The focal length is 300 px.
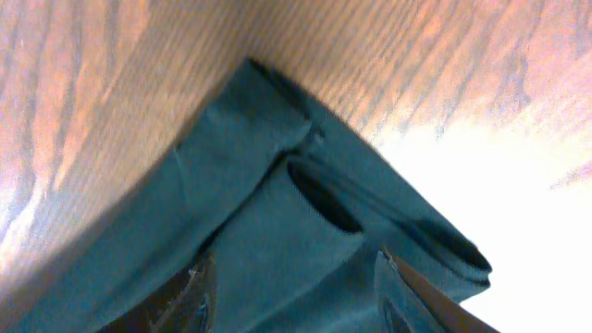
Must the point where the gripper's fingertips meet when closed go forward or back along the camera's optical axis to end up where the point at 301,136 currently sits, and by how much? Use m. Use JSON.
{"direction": "forward", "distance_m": 0.063}

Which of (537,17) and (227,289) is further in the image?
(227,289)

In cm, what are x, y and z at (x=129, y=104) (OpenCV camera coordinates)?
(-9.9, -3.7, 18.0)

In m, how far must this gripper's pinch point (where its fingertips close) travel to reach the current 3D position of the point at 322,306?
0.106

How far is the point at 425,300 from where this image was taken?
0.062 m

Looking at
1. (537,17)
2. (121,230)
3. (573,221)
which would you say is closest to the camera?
(537,17)

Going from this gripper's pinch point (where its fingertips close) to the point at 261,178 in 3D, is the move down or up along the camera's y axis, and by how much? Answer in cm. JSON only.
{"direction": "up", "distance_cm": 2.8}

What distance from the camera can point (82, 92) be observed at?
0.601ft

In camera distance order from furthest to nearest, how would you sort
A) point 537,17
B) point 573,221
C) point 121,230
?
point 121,230, point 573,221, point 537,17

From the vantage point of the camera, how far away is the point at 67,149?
0.643 feet

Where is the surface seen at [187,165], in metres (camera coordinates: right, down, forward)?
(-0.061, 0.000, 0.173)

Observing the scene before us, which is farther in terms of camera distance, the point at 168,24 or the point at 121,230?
the point at 121,230

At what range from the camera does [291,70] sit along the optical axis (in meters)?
0.160

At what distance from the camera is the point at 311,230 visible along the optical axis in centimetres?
16.8

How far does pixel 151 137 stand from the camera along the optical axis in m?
0.184

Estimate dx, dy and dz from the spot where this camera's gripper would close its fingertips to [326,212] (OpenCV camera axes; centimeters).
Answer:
(1.9, -0.8, 7.4)

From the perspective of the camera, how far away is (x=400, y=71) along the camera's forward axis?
15.2 cm

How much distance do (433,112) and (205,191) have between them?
0.131 m

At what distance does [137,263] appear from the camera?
19.4 centimetres

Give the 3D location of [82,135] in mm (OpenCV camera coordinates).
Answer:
(-135, -19, 191)

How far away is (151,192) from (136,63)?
78mm

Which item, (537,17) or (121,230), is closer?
(537,17)

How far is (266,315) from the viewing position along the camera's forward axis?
0.195m

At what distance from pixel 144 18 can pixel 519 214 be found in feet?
0.760

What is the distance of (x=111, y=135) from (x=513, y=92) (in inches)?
8.96

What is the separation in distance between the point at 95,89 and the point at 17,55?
0.178 feet

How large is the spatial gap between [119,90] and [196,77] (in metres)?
0.051
